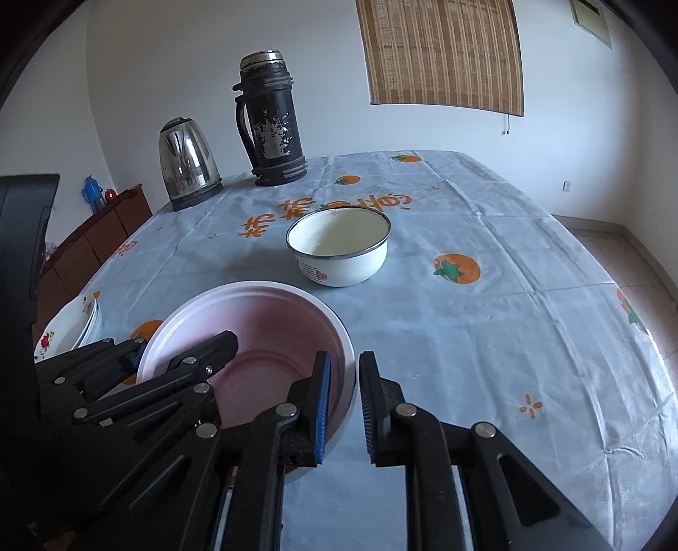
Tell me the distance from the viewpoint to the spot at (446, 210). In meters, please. 0.368 m
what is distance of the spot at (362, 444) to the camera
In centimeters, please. 14.7 cm
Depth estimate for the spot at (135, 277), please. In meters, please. 0.348 m
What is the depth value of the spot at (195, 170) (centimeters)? 54.8 cm
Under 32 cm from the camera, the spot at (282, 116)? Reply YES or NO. NO
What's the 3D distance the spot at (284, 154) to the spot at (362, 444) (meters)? 0.569 m
